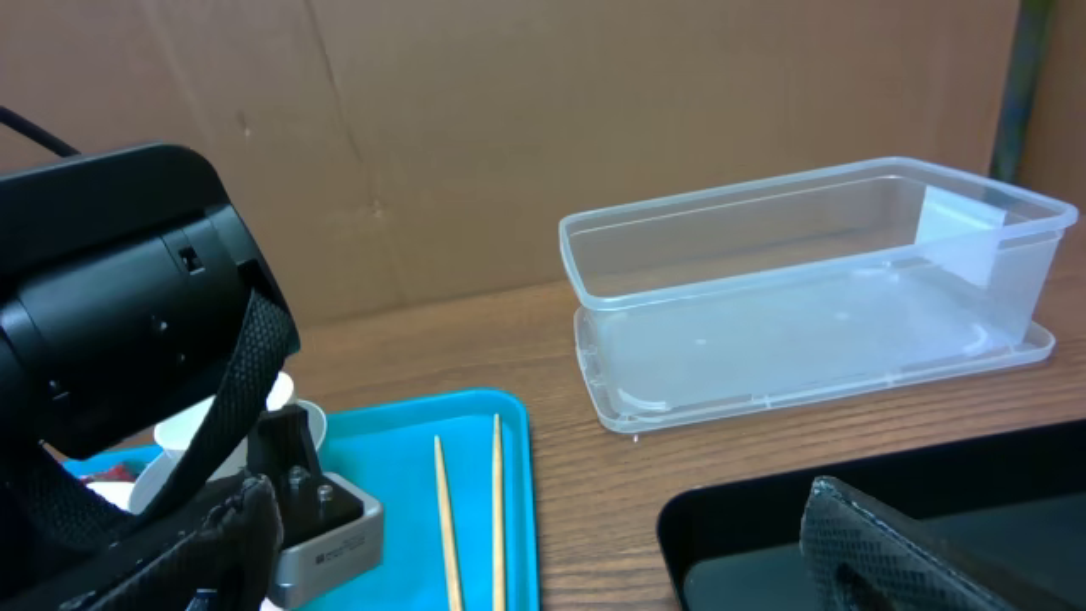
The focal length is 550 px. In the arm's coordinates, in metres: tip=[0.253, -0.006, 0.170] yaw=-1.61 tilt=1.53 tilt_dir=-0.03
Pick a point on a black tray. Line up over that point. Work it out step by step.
Black tray: at (993, 486)
Going straight down, the gripper lands: below the picture
Error right in the picture ≈ 0.202 m
Error up in the picture ≈ 0.137 m
Picture right, in the arm's axes = (cos(yaw), sin(yaw)) = (cos(-1.61), sin(-1.61)) = (-0.039, -0.999)
Picture up, in the arm's axes = (-sin(yaw), cos(yaw)) = (0.999, -0.039)
Move = error right · picture right + error up · picture up = 0.202 · (-0.039, -0.999) + 0.137 · (0.999, -0.039) = (0.129, -0.207) m
Goal = tip + move = (0.253, -0.006) + (0.129, -0.207) = (0.382, -0.213) m
Length of the move = √(0.129² + (-0.207)²) = 0.244 m
Already lined up (within 0.02 m)? 0.244 ≥ 0.02, so no
